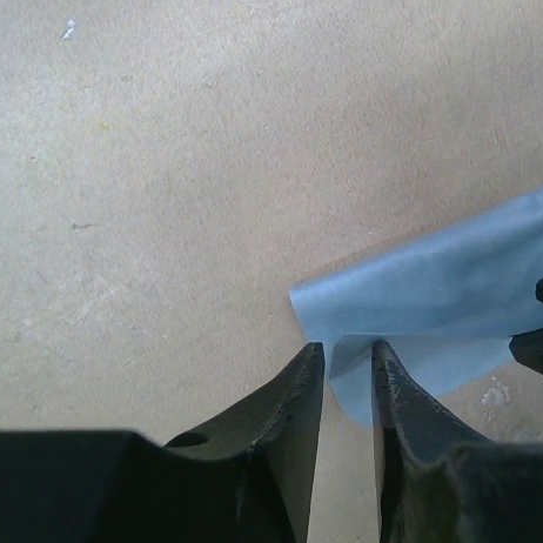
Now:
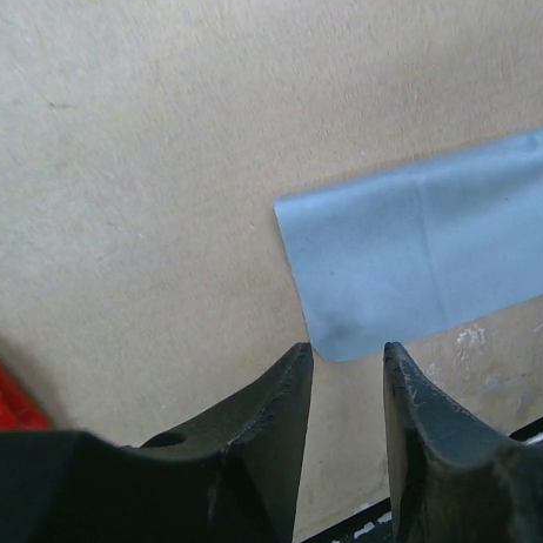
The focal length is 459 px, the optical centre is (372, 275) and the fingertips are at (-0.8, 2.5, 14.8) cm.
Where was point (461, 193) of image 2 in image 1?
[469, 261]
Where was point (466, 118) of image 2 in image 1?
[466, 186]
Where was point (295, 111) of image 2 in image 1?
[301, 201]
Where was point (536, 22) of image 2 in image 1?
[524, 87]
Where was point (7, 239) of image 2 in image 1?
[41, 355]
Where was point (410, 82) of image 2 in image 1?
[409, 160]
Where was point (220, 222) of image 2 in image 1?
[239, 315]
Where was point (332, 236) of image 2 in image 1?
[347, 316]
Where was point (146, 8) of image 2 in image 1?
[155, 127]
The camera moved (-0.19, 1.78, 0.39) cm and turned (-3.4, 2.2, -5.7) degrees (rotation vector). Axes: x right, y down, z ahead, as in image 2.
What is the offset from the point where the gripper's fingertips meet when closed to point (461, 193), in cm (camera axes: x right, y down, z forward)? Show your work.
Match in image 1: (469, 261)
Lens distortion: small
Corrected for the turn = (469, 261) rotated by (3.4, -2.2, 5.7) degrees = (453, 243)
Disparity in y = 243 − 193 = 50 px
Pixels from centre = 243 − 275 = -32 px
Depth = (focal length × move down − pixels from centre × move ahead) / disparity = (459 × 1.78 − (-32) × 0.39) / 50 = (817.02 − (-12.48)) / 50 = 829.5 / 50 = 16.6 cm
Right of the camera = (x − centre x) × depth / focal length = (461 − 372) × 16.6 / 459 = 3.2 cm
Down from the camera = (y − centre y) × depth / focal length = (193 − 275) × 16.6 / 459 = -3.0 cm
Offset = (right, down, depth) − fingertips = (3.2, -3.0, 16.6) − (-0.8, 2.5, 14.8) = (4.0, -5.5, 1.8) cm
Between the fingers? no
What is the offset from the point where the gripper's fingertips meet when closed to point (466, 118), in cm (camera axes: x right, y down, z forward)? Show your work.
Match in image 1: (466, 186)
Lens distortion: small
Corrected for the turn = (466, 186) rotated by (3.4, -2.2, 5.7) degrees = (459, 167)
Disparity in y = 167 − 118 = 49 px
Pixels from centre = 167 − 275 = -108 px
Depth = (focal length × move down − pixels from centre × move ahead) / disparity = (459 × 1.78 − (-108) × 0.39) / 49 = (817.02 − (-42.12)) / 49 = 859.14 / 49 = 17.5 cm
Right of the camera = (x − centre x) × depth / focal length = (466 − 372) × 17.5 / 459 = 3.6 cm
Down from the camera = (y − centre y) × depth / focal length = (118 − 275) × 17.5 / 459 = -6.0 cm
Offset = (right, down, depth) − fingertips = (3.6, -6.0, 17.5) − (-0.8, 2.5, 14.8) = (4.4, -8.5, 2.7) cm
Between the fingers? no
